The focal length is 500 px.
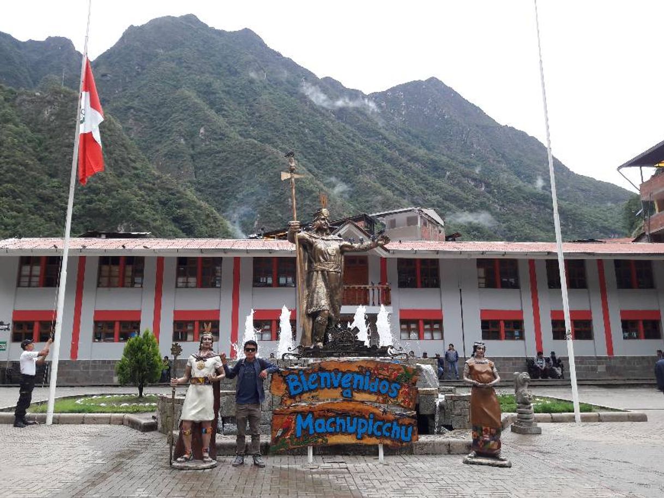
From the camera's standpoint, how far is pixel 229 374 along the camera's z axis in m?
6.77

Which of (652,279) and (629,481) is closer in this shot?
(629,481)

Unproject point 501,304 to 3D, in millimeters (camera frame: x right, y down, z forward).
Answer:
(7954, 2587, 23391)

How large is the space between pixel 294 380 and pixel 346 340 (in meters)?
2.48

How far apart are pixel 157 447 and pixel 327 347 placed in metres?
3.22

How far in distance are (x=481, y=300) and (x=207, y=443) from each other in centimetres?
1892

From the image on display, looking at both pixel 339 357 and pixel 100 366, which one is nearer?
pixel 339 357

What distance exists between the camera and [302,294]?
991 cm

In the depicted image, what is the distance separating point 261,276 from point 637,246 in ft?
60.0

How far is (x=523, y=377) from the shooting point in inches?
355

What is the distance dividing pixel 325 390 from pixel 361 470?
113 cm

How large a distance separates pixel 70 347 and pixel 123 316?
2414 mm

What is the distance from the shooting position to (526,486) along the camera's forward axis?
564 centimetres

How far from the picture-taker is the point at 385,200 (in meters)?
71.8

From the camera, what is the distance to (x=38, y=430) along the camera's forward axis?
9.40 meters

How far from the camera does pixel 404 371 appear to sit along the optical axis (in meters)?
7.11

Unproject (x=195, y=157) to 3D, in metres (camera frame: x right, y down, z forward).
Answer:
(-20.85, -13.98, 76.00)

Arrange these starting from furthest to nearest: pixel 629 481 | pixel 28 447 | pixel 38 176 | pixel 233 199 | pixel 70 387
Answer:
pixel 233 199
pixel 38 176
pixel 70 387
pixel 28 447
pixel 629 481

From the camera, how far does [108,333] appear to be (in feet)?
71.2

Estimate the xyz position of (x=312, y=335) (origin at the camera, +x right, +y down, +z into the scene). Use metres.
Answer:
(-0.38, 1.67, 9.59)

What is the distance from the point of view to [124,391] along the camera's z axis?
58.6 ft

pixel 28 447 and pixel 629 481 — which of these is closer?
pixel 629 481

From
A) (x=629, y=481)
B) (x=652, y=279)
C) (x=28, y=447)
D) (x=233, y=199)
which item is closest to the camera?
(x=629, y=481)
